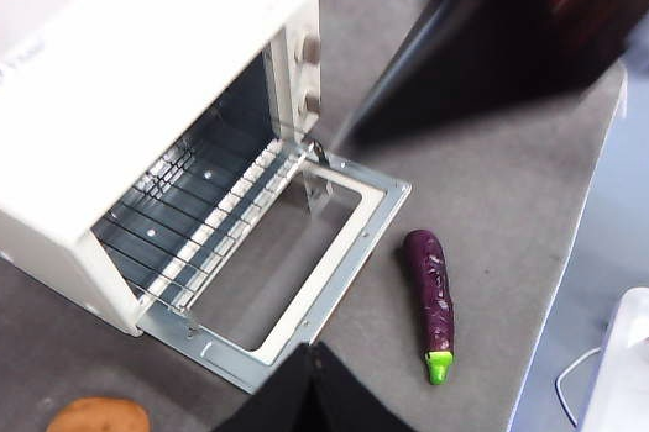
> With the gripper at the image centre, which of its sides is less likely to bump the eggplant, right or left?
Left.
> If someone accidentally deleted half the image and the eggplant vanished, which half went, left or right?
Right.
